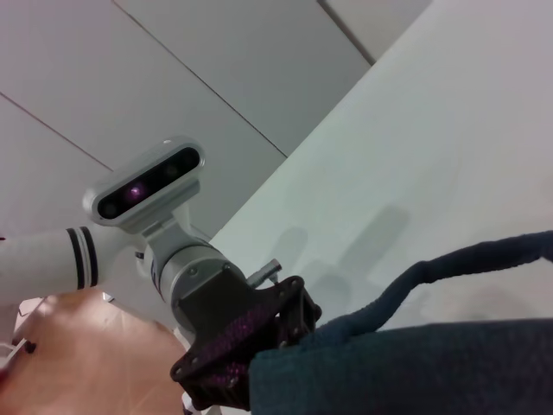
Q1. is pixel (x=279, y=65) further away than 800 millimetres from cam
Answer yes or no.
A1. yes

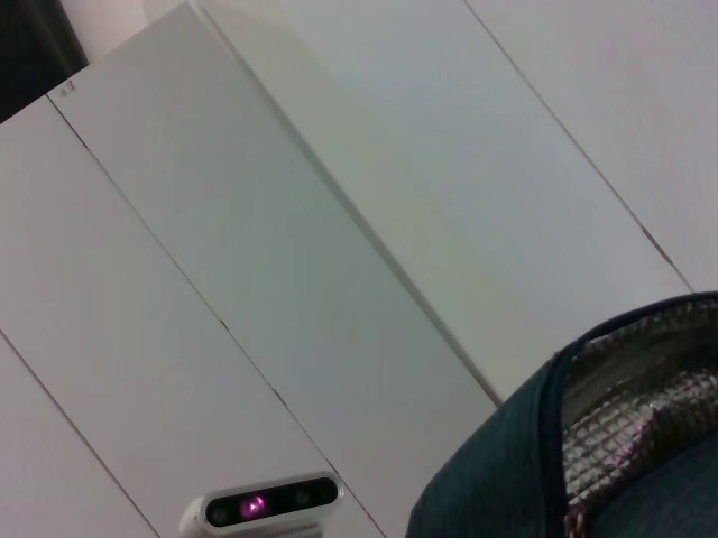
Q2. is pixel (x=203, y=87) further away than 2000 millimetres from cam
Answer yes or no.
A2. no

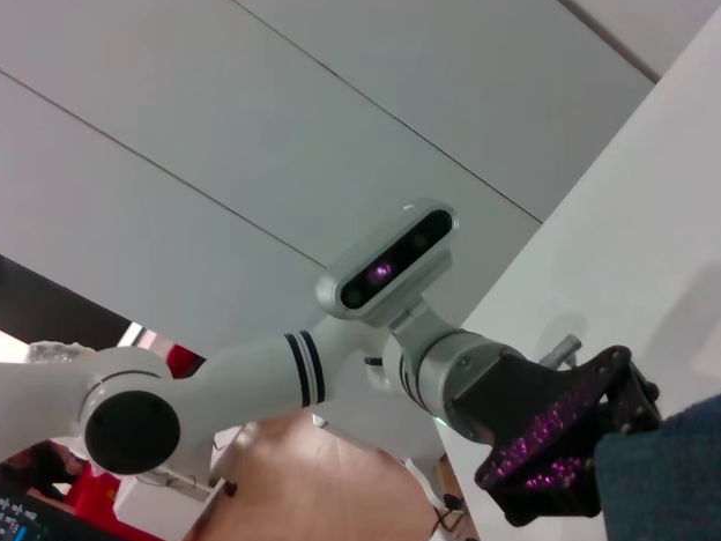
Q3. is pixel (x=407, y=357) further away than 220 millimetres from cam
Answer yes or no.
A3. yes

